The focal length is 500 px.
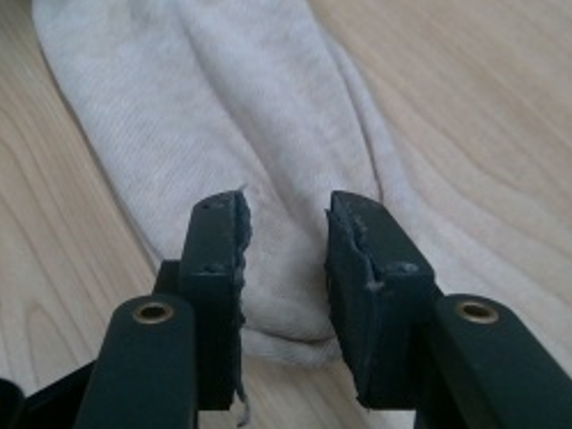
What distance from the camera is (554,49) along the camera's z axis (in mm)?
161

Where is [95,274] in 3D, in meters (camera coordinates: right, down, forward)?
(-0.055, 0.017, 0.139)

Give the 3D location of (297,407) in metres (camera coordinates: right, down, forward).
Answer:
(0.003, 0.046, 0.119)

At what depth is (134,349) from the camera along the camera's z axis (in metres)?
0.061

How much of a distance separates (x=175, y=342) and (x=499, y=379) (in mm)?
38

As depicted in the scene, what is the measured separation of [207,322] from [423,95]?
114mm

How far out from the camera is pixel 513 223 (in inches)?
5.35

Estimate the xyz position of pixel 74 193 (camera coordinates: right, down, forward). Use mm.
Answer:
(-67, -7, 153)

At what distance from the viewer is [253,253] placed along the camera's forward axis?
120 mm

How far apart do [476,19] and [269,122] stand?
0.300 feet

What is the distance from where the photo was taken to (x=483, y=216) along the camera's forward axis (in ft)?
0.451

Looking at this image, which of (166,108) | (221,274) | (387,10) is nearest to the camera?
(221,274)

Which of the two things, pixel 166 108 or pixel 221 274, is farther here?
pixel 166 108

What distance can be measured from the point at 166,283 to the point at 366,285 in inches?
1.22

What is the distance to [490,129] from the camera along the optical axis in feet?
0.492

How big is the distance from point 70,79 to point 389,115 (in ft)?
0.347

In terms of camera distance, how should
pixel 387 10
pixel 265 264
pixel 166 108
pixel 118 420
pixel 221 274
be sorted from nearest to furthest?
1. pixel 118 420
2. pixel 221 274
3. pixel 265 264
4. pixel 166 108
5. pixel 387 10

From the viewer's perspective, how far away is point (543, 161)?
0.143 meters

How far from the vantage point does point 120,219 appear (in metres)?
0.146

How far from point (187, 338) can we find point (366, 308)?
27 mm

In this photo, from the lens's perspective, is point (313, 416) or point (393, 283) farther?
point (313, 416)

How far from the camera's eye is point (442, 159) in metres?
0.146

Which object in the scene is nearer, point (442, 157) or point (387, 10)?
point (442, 157)
